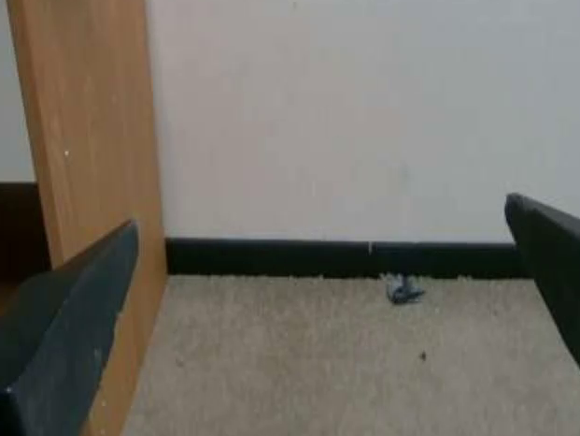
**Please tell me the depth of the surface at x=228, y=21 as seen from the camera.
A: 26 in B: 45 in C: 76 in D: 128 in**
A

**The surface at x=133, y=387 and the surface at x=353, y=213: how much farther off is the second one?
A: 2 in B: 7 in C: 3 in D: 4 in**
B

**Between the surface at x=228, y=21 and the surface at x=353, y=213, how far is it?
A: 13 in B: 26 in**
A

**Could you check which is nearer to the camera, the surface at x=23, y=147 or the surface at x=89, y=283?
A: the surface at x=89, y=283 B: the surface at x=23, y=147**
A

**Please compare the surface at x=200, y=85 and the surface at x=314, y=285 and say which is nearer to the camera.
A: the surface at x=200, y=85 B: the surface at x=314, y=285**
A

